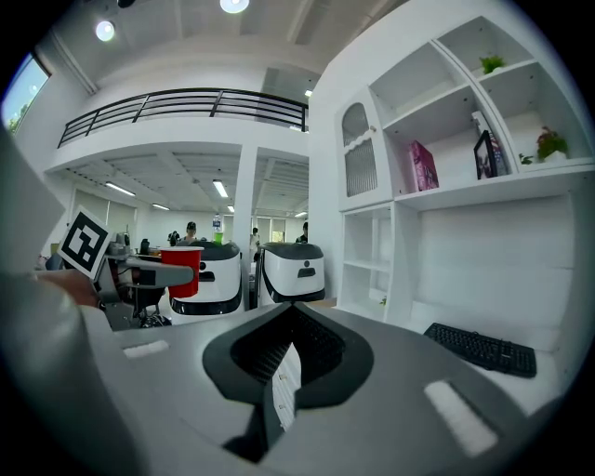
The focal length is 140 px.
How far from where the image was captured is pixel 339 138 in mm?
683

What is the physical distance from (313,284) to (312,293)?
0.07 metres

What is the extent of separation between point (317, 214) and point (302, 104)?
7.379 ft

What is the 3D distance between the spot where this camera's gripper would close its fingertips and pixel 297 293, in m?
1.04

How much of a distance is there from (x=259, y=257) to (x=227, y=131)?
1.72 m

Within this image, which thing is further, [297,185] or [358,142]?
[297,185]

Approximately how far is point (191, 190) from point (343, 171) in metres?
4.18

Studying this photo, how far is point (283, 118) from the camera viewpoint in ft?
6.60

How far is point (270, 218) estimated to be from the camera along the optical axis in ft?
16.05

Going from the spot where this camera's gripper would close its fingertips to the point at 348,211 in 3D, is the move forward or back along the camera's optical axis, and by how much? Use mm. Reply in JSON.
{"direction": "forward", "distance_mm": 551}

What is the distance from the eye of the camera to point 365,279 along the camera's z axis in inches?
28.91

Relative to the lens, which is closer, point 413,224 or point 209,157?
point 413,224

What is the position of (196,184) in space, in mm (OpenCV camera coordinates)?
(-2486, -1272, 2959)

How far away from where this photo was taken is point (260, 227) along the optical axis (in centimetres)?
475.6

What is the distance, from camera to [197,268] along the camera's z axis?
0.19 meters

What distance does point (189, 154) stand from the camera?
1.89m

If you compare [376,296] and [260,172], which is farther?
[260,172]

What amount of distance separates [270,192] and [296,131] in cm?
214.4

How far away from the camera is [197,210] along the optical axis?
4547mm

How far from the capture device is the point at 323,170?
1.47 m

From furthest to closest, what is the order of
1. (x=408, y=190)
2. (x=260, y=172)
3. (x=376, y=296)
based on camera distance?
(x=260, y=172) > (x=376, y=296) > (x=408, y=190)

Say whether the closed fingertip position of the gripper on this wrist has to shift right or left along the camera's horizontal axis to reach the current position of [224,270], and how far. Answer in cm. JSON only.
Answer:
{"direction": "left", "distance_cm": 47.2}

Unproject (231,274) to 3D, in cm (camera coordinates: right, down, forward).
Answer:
(-45.1, 27.0, 89.9)

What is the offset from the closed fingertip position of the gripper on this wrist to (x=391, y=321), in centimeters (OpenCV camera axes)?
(37.8, 28.1, 32.9)

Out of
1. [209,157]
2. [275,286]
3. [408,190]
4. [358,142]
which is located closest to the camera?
[408,190]

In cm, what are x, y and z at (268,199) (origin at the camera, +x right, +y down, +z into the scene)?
(-87.5, -111.7, 421.6)

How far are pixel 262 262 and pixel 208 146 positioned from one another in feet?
5.73
